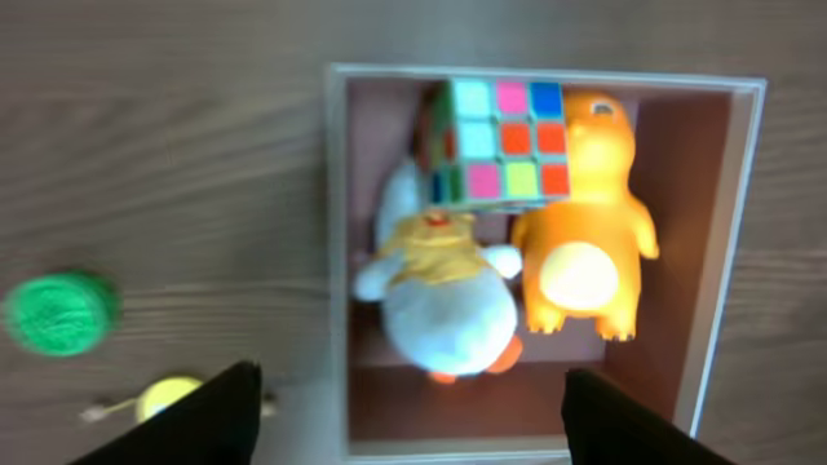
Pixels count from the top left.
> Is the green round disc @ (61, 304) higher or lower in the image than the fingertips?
The green round disc @ (61, 304) is higher in the image.
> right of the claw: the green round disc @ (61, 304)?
no
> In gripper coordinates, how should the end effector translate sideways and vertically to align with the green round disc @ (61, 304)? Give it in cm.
The alignment correction needed for the green round disc @ (61, 304) in gripper coordinates is 21.5 cm left and 7.7 cm down.
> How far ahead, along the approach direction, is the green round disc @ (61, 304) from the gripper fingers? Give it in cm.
The axial distance from the jaws to the green round disc @ (61, 304) is 13.6 cm.
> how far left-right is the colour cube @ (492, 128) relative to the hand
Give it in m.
For the fingers to line up with the colour cube @ (492, 128), the hand should shift 0.037 m right.
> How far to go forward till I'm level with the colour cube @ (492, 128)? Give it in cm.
The fingertips would come level with the colour cube @ (492, 128) after a forward move of 12.6 cm.
